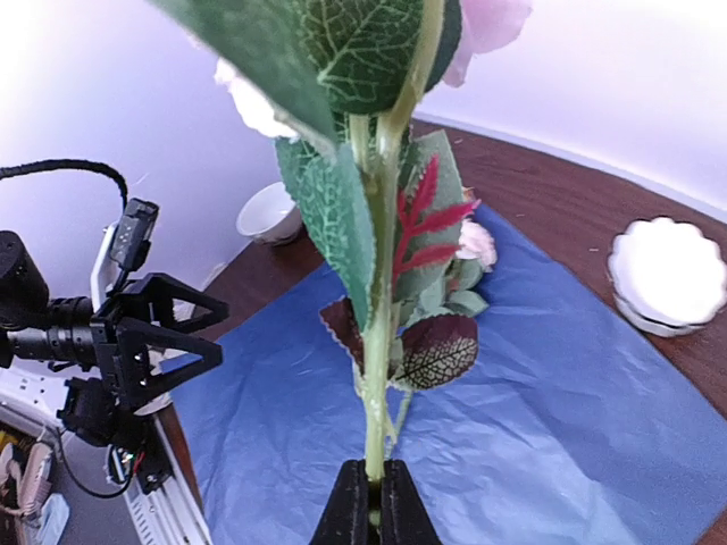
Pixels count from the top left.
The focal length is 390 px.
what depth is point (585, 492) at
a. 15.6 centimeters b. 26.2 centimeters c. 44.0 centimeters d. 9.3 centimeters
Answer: b
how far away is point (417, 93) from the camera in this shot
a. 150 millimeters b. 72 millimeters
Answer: b
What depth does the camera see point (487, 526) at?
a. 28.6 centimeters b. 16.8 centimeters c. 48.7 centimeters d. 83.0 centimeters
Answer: a
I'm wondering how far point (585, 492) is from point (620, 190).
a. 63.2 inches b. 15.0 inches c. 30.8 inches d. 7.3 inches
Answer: b
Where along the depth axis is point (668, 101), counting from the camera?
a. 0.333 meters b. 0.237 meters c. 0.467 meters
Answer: a
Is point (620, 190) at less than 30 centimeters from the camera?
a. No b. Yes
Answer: a
